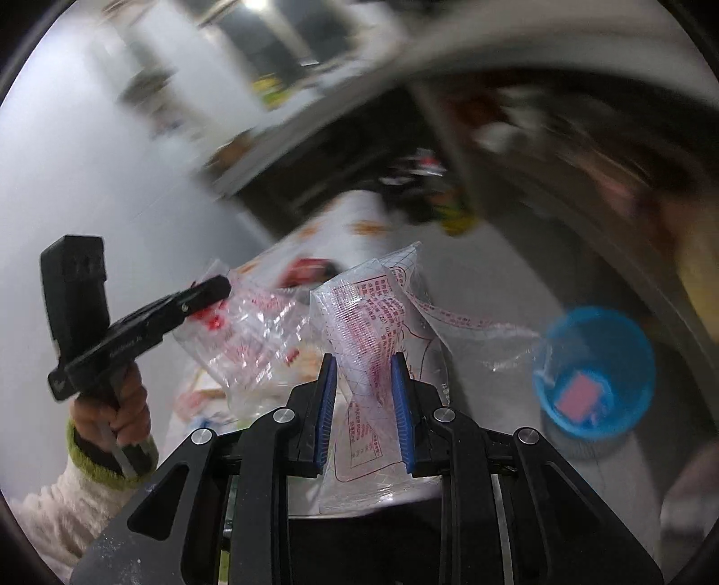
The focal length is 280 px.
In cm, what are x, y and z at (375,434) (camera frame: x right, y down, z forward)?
(0.4, 7.4, 13.6)

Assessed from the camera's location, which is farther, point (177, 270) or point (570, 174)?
point (177, 270)

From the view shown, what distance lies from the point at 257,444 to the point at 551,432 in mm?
671

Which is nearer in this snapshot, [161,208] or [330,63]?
[161,208]

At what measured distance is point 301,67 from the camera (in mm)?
1220

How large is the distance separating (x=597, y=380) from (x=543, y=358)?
0.197m

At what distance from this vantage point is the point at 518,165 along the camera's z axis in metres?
0.580

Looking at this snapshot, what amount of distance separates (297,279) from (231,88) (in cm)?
156.3

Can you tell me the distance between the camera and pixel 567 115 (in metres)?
0.360

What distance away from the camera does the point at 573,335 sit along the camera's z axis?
455mm

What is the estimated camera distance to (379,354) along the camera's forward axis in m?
0.147

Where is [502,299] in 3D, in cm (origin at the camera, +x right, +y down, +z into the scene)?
(42.3, 0.9, 79.9)

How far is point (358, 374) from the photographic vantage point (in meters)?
0.143

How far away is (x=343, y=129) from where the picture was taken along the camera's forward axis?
1.214m

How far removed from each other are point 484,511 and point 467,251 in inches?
41.95

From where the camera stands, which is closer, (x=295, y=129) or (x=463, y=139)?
(x=463, y=139)

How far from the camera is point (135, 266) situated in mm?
605

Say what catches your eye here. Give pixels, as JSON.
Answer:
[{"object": "crumpled clear printed bag", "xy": [373, 324]}]
